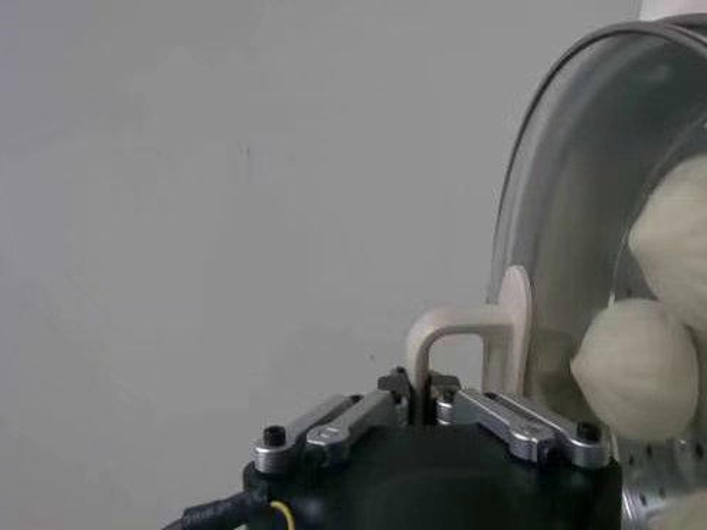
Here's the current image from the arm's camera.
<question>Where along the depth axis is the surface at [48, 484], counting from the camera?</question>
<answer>~59.4cm</answer>
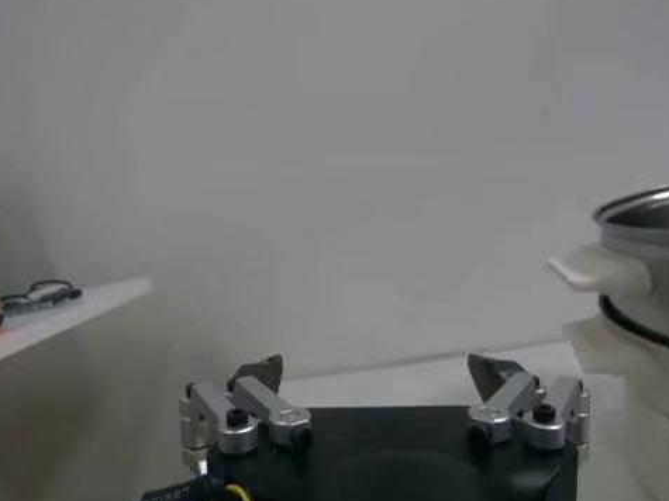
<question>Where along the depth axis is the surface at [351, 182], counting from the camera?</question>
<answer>~67.3cm</answer>
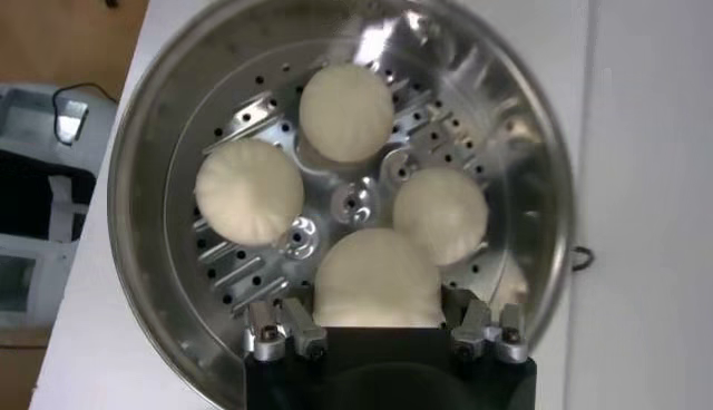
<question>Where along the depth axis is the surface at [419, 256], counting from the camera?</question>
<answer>~23.6cm</answer>
